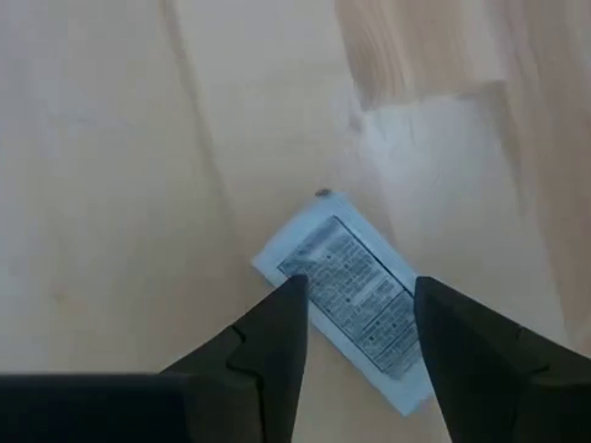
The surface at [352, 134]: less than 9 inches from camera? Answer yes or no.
Yes.
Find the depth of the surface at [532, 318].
4.5 inches.
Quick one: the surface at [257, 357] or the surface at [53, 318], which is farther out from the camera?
The surface at [53, 318].
